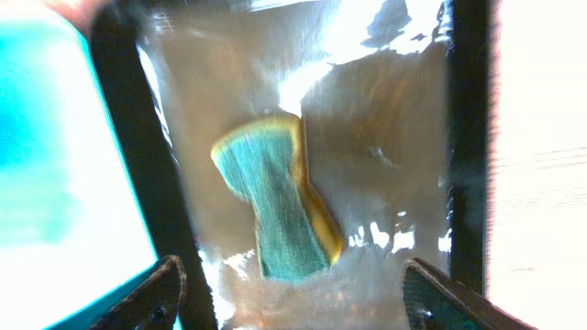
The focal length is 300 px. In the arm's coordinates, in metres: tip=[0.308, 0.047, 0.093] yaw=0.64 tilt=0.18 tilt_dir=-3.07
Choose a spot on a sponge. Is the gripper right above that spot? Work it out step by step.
Sponge: pixel (274, 206)
Where the gripper would land: (315, 168)
Error right in the image ~ -0.021 m
Error up in the image ~ -0.017 m
Image right, in the arm's axes = (cos(yaw), sin(yaw)) = (cos(0.64), sin(0.64)) = (0.802, 0.597)
Image up, in the arm's axes = (-sin(yaw), cos(yaw)) = (-0.597, 0.802)
Move = error right * image right + error up * image up = -0.021 * (0.802, 0.597) + (-0.017) * (-0.597, 0.802) = (-0.007, -0.026) m
Goal = tip + move = (0.308, 0.047) + (-0.007, -0.026) = (0.301, 0.021) m
Length of the move = sqrt((-0.007)**2 + (-0.026)**2) = 0.027 m
Lined up (within 0.02 m)? 0.027 >= 0.02, so no
